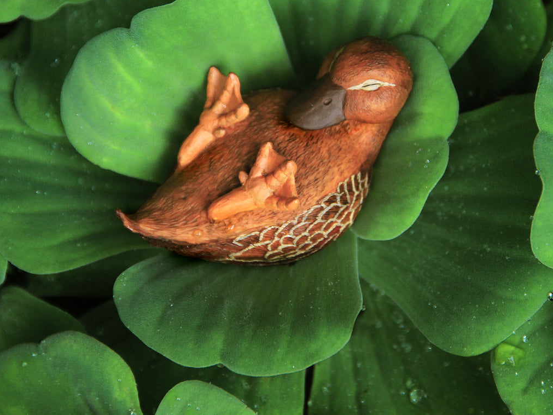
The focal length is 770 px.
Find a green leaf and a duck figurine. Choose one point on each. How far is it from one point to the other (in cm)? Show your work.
Green leaf: pixel (470, 237), depth ≈ 24.8 cm
Duck figurine: pixel (278, 162), depth ≈ 22.8 cm
Offset in the image plane ≈ 6.6 cm
Depth offset = 24.8 − 22.8 = 2.0 cm
Straight-line distance = √(offset in the image plane² + depth offset²) = √(6.6² + 2.0²) = 6.9 cm
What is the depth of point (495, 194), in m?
0.25
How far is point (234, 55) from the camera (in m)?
0.25
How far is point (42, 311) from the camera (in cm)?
25.6
